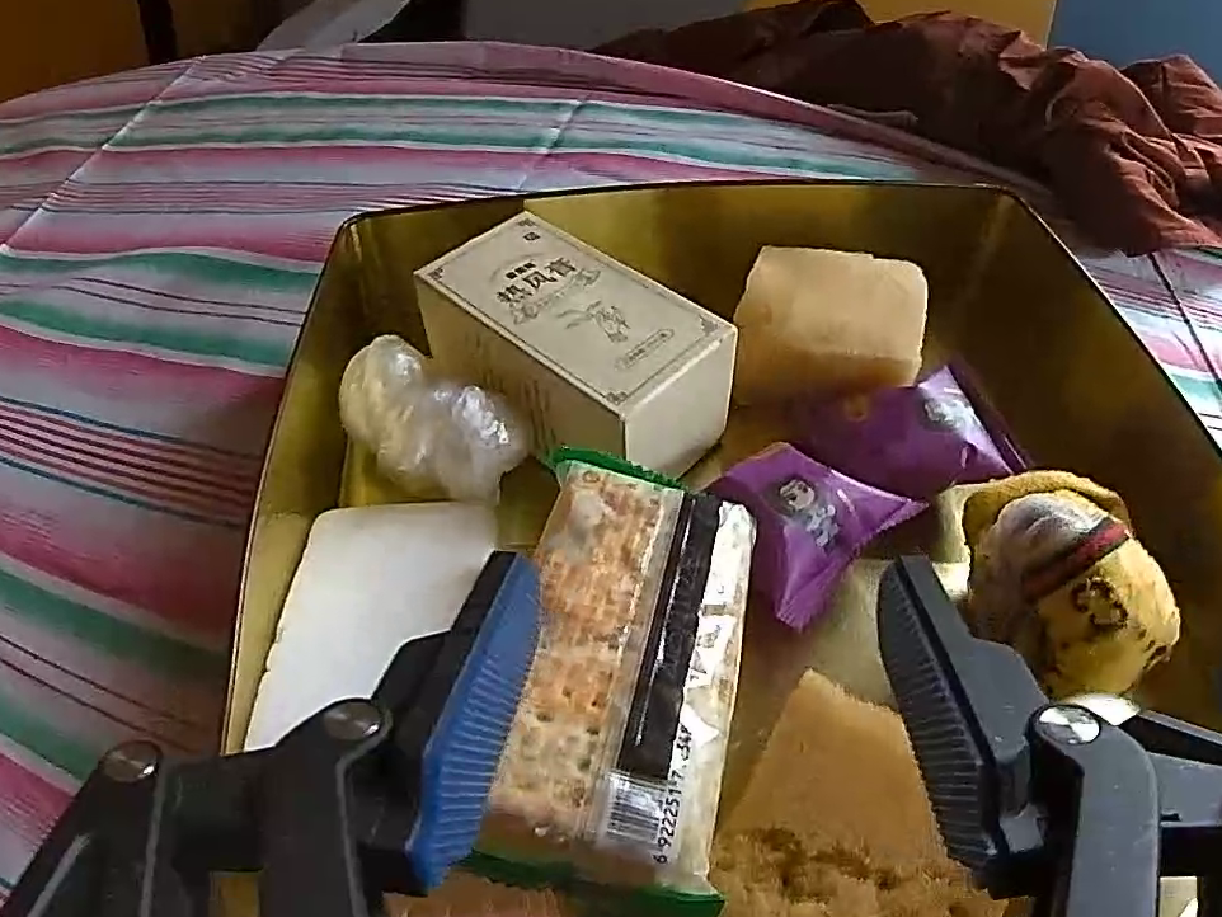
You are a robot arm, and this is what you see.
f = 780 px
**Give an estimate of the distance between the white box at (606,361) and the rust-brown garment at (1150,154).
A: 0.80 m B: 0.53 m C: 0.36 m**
C

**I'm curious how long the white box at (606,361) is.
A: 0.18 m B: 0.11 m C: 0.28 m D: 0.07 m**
B

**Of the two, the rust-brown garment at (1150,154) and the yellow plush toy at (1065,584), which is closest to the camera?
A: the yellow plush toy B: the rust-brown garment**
A

